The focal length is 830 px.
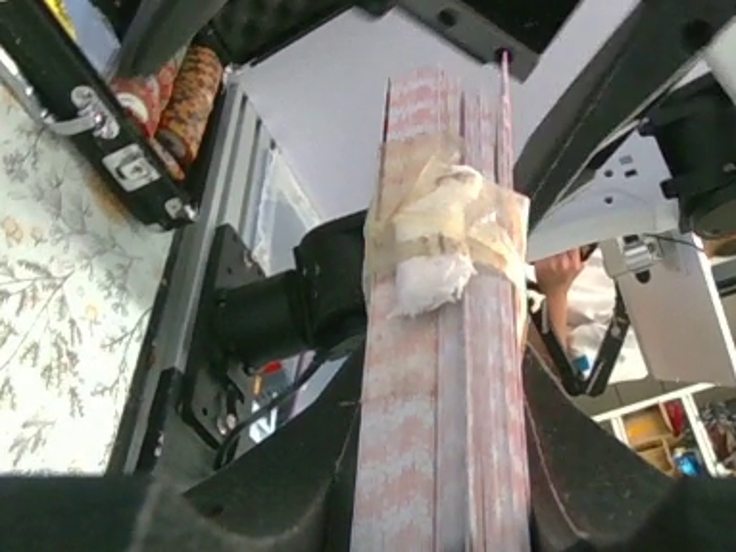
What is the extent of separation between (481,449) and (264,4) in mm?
691

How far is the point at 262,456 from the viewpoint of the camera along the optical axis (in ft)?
0.306

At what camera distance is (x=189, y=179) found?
61.4 cm

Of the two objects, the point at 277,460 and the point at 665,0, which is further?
the point at 665,0

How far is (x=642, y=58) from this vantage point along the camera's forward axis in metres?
0.186

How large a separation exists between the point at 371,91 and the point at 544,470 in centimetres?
80.5

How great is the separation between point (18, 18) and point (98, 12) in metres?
0.090

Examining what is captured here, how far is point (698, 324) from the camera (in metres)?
1.180

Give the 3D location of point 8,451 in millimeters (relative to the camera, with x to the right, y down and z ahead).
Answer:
(-164, 80, 405)

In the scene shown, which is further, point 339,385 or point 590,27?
point 590,27

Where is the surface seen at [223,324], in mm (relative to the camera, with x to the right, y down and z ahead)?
(-100, 33, 606)

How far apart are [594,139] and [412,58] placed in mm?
679

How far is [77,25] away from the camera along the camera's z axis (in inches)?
20.65

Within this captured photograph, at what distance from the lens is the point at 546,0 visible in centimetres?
23.2

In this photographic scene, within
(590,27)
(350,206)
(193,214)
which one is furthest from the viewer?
(350,206)

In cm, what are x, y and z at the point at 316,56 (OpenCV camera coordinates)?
(-5.0, -22.2, 84.0)

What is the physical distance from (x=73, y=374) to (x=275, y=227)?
0.359m

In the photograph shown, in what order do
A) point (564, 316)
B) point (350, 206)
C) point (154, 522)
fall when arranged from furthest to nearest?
point (564, 316), point (350, 206), point (154, 522)

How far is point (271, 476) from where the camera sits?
0.087m

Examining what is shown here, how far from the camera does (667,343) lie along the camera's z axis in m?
1.255

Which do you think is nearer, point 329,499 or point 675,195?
point 329,499

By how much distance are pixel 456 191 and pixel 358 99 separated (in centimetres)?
78.4

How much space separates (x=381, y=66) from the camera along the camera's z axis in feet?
2.775
